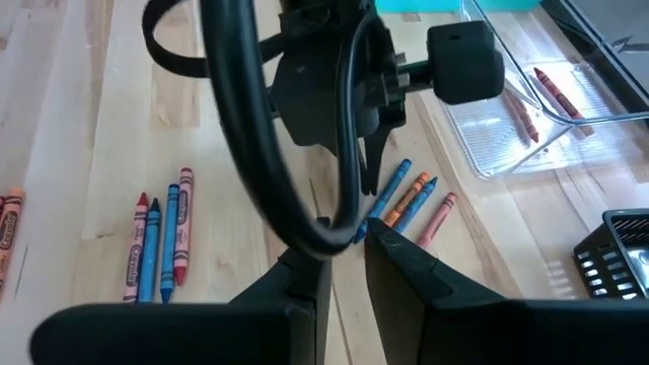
The z-distance from the camera to the blue crayon at (398,176) is 28.5cm.
The distance between the lens and the black bin at (611,252) is 22.8cm.
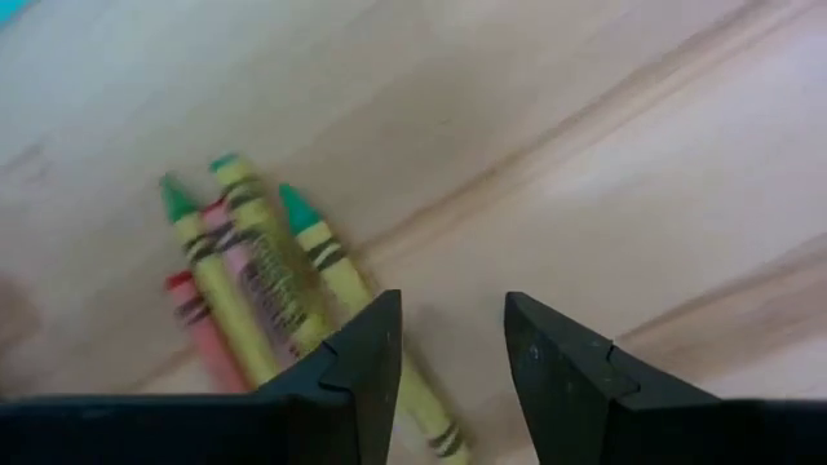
The z-distance from the camera to the pink crayon at (194,315) is 11.9cm.
